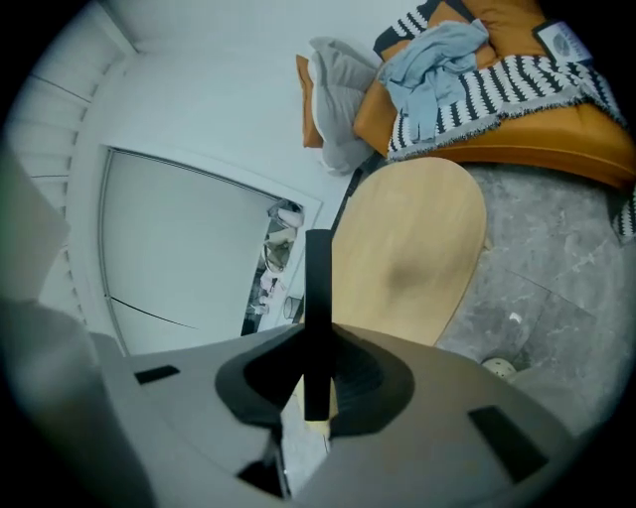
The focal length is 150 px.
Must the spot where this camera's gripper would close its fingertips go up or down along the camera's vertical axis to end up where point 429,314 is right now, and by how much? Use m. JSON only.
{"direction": "down", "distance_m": 0.066}

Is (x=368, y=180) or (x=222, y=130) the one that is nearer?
(x=368, y=180)

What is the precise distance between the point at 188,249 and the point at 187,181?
25.03 inches

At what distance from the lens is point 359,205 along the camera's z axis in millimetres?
524

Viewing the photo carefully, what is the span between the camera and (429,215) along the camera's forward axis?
282 mm

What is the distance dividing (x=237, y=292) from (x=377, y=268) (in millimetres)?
1544

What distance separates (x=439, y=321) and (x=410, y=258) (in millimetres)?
145

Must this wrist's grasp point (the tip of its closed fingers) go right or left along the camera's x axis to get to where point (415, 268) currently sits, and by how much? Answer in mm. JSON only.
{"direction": "right", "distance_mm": 219}

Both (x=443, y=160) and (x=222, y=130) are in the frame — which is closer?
(x=443, y=160)

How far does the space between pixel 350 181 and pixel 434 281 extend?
127.9 centimetres

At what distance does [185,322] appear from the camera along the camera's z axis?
1.33 metres

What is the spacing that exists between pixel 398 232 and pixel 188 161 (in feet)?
4.60

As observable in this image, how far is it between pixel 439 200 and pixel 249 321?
2025mm

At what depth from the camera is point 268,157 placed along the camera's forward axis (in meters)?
1.02

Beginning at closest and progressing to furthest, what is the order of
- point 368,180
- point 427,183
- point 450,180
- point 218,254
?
point 450,180
point 427,183
point 368,180
point 218,254

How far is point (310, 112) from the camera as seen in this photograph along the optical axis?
557 mm

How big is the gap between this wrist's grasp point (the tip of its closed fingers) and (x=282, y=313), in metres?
1.57

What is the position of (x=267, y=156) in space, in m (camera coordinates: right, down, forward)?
(-0.376, -0.733, 1.012)

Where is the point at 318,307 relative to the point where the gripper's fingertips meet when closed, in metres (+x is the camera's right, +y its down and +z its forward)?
(0.008, -0.015, -0.009)

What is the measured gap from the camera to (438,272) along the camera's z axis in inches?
9.52

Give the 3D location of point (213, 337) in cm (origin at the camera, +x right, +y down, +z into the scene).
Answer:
(-128.8, 107.5, 150.0)

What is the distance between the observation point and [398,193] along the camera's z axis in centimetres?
37.3

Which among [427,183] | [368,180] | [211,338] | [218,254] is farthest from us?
[211,338]

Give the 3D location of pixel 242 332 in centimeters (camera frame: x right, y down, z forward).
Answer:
(-93.9, 103.7, 166.6)

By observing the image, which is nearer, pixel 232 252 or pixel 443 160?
pixel 443 160

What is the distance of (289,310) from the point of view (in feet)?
4.55

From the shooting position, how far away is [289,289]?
1.44 m
